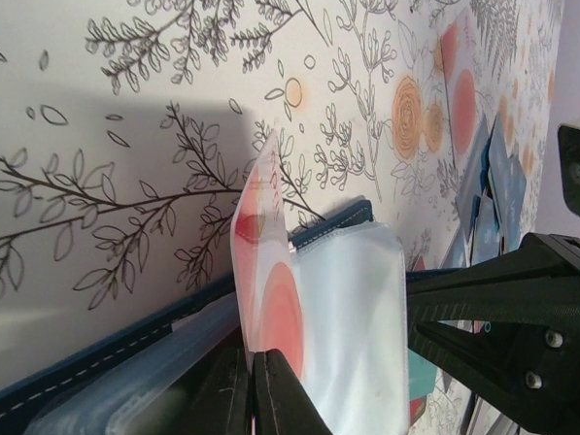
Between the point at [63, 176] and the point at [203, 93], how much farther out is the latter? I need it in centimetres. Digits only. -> 2.7
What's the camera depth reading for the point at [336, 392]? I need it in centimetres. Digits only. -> 15.4
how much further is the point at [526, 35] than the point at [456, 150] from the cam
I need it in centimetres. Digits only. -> 14.6
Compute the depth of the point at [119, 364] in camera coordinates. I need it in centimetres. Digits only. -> 8.9
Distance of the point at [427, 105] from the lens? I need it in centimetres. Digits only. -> 23.2
